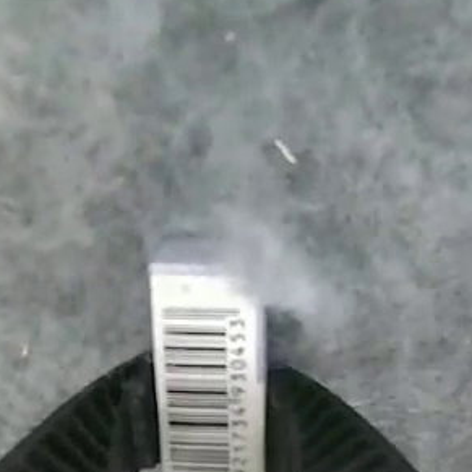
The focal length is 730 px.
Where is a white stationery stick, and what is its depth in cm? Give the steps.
Position in the image: (203, 433)
Edges: (159, 445), (264, 440)
Size in the image = √((264 - 159)² + (445 - 440)²) = 105 px
Physical size ≈ 1.7 cm
Depth = focal length × physical size / size in the image = 730 × 1.7 / 105 = 11.8 cm
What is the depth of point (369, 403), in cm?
13.0
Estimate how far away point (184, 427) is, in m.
0.12
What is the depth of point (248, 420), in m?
0.12
